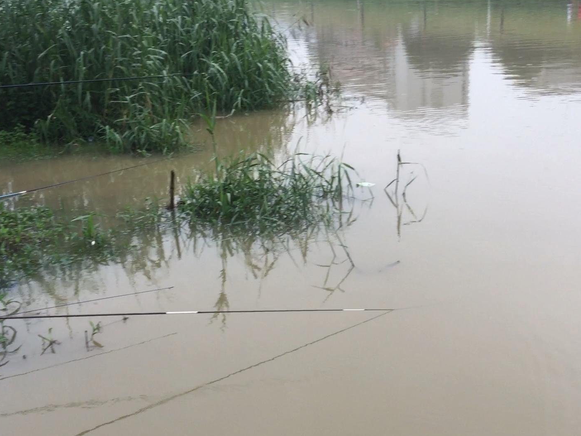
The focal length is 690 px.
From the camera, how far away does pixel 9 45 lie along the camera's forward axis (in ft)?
21.7

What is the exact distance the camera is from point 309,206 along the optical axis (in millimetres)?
4998

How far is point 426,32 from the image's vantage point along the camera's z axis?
46.8ft

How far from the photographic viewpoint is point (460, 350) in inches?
128

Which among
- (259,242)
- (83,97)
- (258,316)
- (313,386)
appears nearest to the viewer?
(313,386)

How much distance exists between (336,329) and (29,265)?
194cm

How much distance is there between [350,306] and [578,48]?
9572mm

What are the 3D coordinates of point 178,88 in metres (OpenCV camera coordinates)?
(-1.12, -1.30, 7.03)

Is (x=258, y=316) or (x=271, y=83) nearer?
(x=258, y=316)

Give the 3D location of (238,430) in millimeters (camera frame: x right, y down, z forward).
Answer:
(-211, 861, 2823)

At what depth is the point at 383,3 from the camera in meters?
20.6

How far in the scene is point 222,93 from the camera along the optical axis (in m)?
7.49

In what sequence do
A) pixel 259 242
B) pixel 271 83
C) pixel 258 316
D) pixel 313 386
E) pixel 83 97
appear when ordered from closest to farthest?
pixel 313 386 < pixel 258 316 < pixel 259 242 < pixel 83 97 < pixel 271 83

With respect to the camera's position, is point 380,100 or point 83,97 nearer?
point 83,97

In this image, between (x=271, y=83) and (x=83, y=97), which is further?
(x=271, y=83)

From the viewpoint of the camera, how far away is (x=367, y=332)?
11.4ft

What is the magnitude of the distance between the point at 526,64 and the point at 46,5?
6.99 meters

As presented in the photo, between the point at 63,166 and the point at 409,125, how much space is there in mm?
3464

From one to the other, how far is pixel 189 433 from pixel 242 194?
92.0 inches

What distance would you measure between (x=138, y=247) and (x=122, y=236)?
22 centimetres

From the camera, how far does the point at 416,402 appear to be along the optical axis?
2.91 meters

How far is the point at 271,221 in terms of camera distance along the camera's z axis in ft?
15.7

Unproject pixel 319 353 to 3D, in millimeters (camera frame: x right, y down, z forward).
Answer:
(136, 645, 3300)
